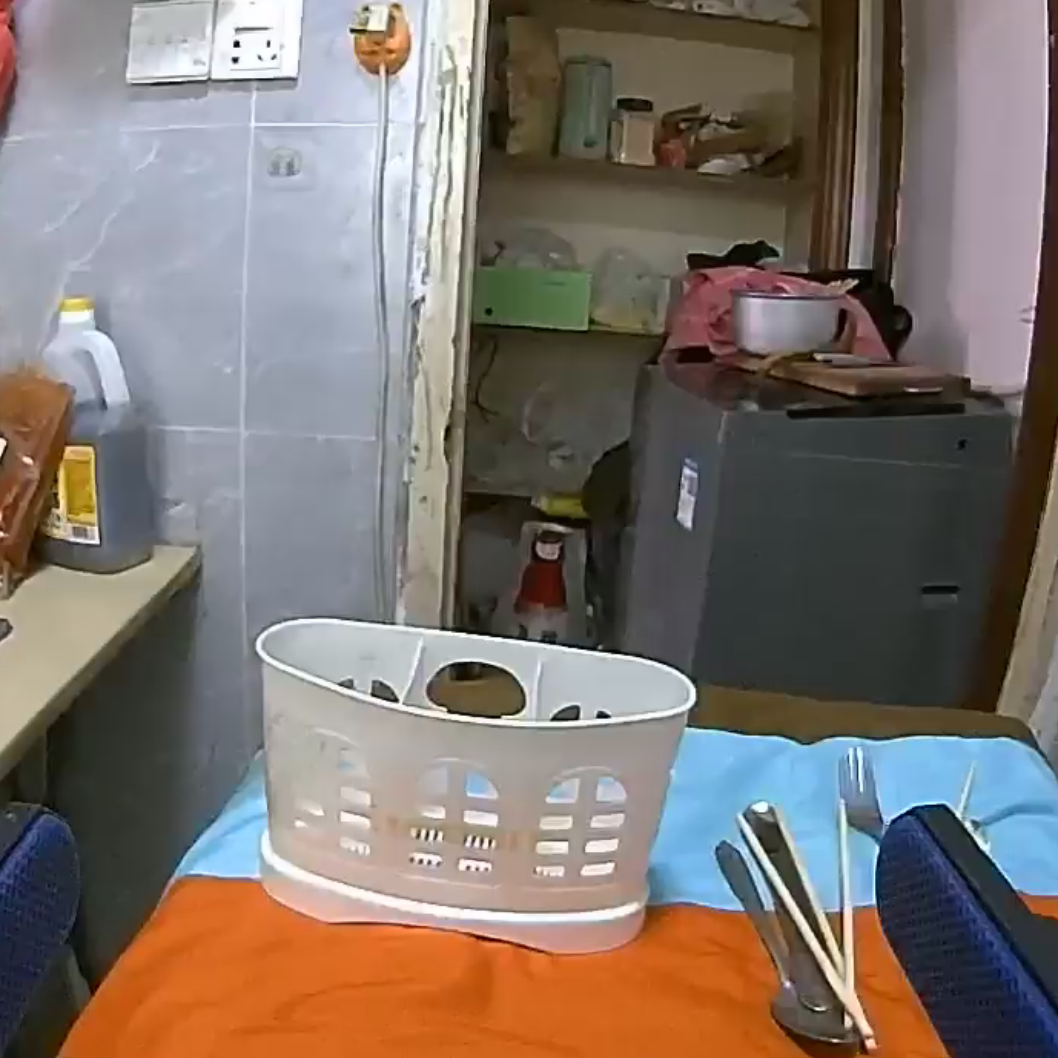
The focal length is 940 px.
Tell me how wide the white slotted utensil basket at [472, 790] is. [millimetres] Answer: 176 millimetres
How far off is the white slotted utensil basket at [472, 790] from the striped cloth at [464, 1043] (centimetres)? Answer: 10.7 centimetres
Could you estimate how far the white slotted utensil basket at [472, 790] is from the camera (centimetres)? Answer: 37.8 centimetres
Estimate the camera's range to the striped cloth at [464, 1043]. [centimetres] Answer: 34.5 centimetres
